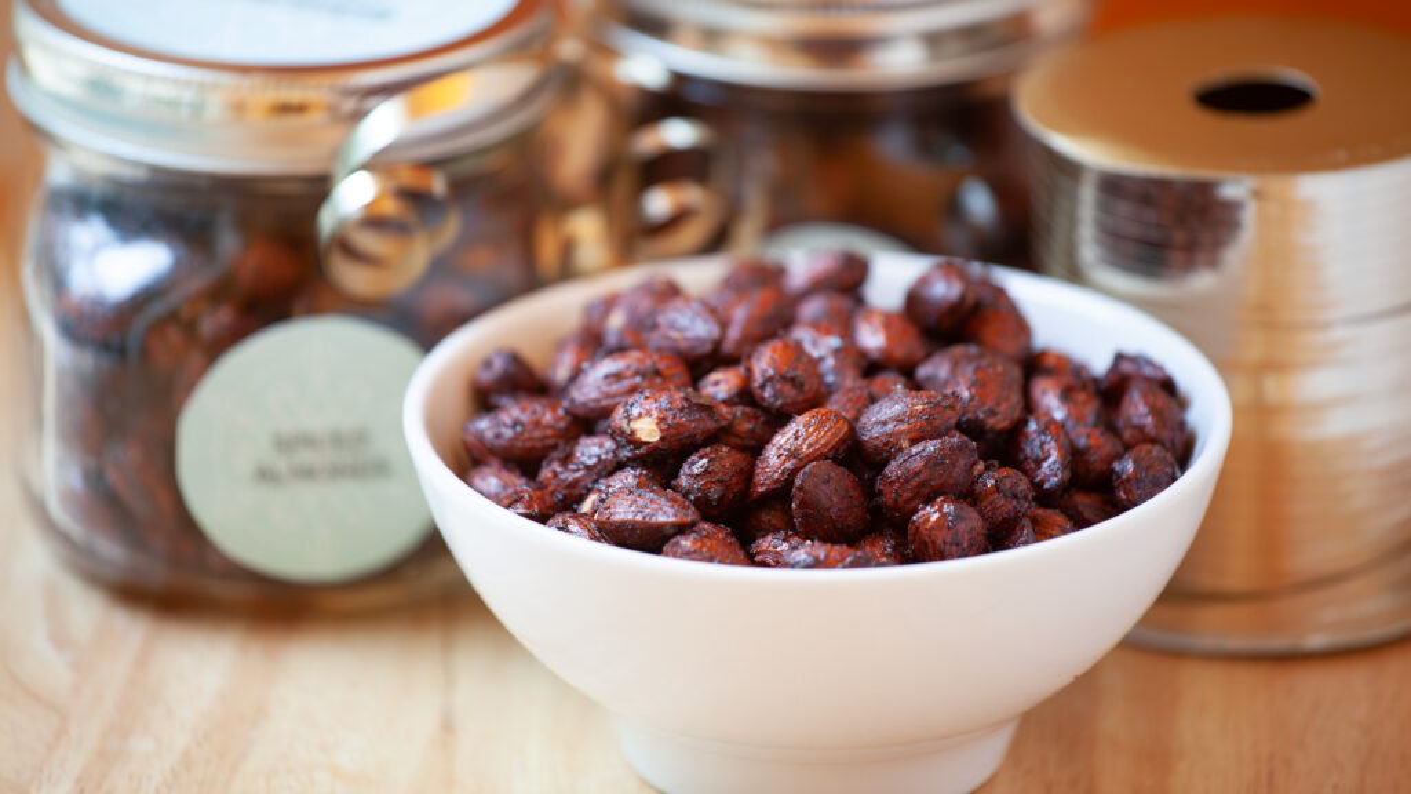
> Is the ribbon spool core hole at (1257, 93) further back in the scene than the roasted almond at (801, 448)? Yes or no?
yes
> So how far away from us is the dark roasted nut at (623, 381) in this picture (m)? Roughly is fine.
0.36 meters
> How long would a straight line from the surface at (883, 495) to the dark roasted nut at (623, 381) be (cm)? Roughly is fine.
5 centimeters
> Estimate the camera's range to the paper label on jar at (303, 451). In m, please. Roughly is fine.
0.39 meters
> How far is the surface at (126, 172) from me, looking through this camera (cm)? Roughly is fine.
39 centimeters
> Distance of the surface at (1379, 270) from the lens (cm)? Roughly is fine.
38 centimeters
